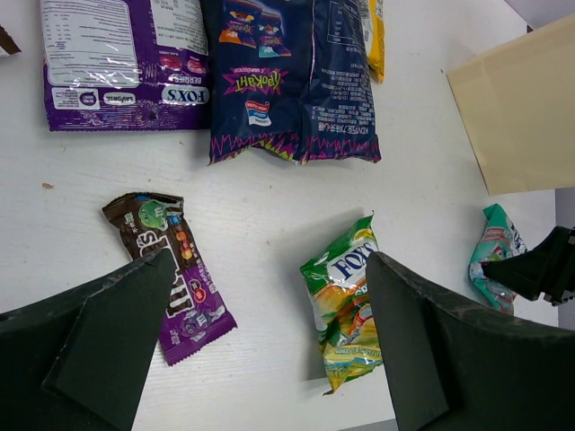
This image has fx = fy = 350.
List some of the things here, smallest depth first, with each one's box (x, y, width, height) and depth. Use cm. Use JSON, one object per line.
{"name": "purple candy bag", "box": [40, 0, 170, 131], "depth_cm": 25.3}
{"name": "dark blue snack bag", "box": [202, 0, 111, 163], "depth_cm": 29.0}
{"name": "purple candy bag", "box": [102, 193, 135, 172], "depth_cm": 29.1}
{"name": "yellow snack bag", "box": [300, 216, 82, 176], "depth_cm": 33.1}
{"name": "dark blue snack bag", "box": [303, 0, 78, 163], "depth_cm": 35.7}
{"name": "yellow snack bag", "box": [358, 0, 27, 84], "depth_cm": 41.7}
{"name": "cardboard box", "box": [447, 14, 128, 180], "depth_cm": 46.5}

